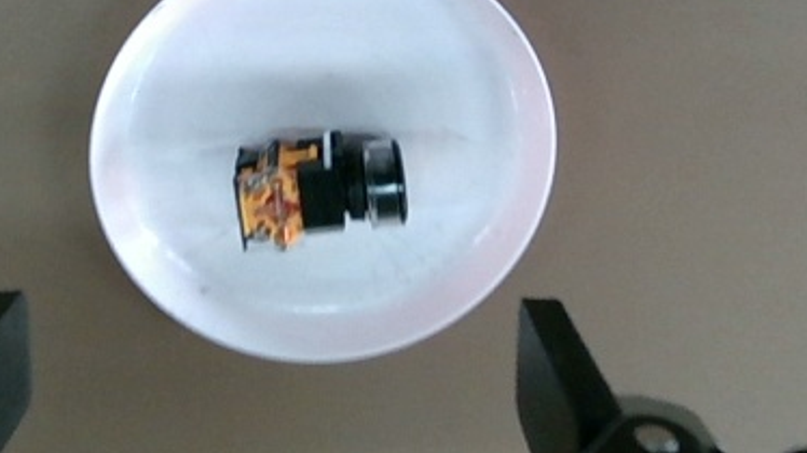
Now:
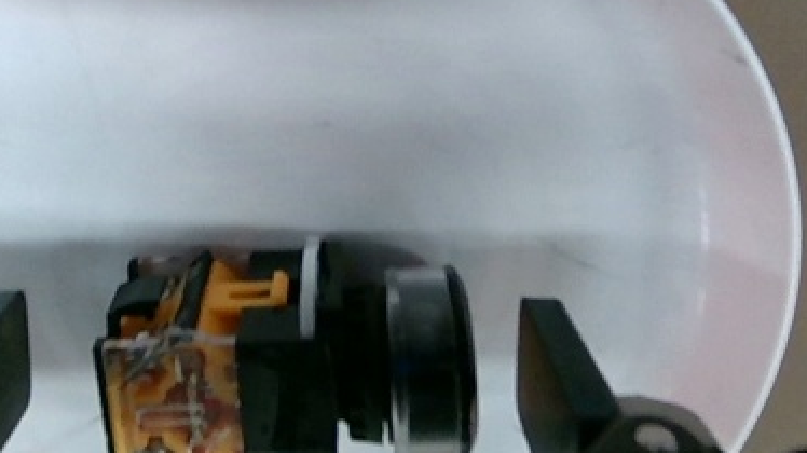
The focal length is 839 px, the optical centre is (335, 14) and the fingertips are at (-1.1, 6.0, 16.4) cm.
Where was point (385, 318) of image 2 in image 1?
[363, 162]
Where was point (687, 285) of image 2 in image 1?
[510, 145]
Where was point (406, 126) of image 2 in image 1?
[369, 73]
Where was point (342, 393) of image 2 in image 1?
[345, 195]
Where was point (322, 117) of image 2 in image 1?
[329, 71]
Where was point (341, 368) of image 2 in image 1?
[344, 179]
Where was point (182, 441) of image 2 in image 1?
[274, 222]
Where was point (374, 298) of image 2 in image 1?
[357, 154]
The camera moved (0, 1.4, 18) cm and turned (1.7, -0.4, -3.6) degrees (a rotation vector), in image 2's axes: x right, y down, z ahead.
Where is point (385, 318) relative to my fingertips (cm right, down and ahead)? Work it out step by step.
Same point in image 1: (363, 162)
Lens distortion: small
Corrected for the turn = (363, 162) rotated by (-1.7, 0.4, 3.6) degrees = (359, 189)
Disparity in y = 189 - 318 = -129 px
Pixels from centre = 189 - 14 = 175 px
Depth = (focal length · move down - pixels from centre · move ahead) / disparity = (839 · 1.4 - 175 · 18) / (-129) = (1174.6 - 3150) / (-129) = -1975.4 / (-129) = 15.3 cm
Right of the camera = (x - centre x) · depth / focal length = (385 - 335) · 15.3 / 839 = 0.9 cm
Down from the camera = (y - centre y) · depth / focal length = (318 - 14) · 15.3 / 839 = 5.5 cm
From the fingertips = (right, down, depth) - fingertips = (0.9, 5.5, 15.3) - (-1.1, 6.0, 16.4) = (2.0, -0.5, -1.1) cm
Between the fingers? yes
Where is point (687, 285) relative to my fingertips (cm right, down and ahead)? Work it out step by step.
Same point in image 1: (510, 145)
Lens distortion: small
Corrected for the turn = (510, 145) rotated by (-1.7, 0.4, 3.6) degrees = (508, 182)
Disparity in x = 508 - 687 = -179 px
Pixels from centre = 508 - 335 = 173 px
Depth = (focal length · move right - pixels from centre · move ahead) / disparity = (839 · 0 - 173 · 18) / (-179) = (0 - 3114) / (-179) = -3114 / (-179) = 17.4 cm
Right of the camera = (x - centre x) · depth / focal length = (687 - 335) · 17.4 / 839 = 7.3 cm
Down from the camera = (y - centre y) · depth / focal length = (285 - 14) · 17.4 / 839 = 5.6 cm
From the fingertips = (right, down, depth) - fingertips = (7.3, 5.6, 17.4) - (-1.1, 6.0, 16.4) = (8.4, -0.4, 1.0) cm
Between the fingers? no
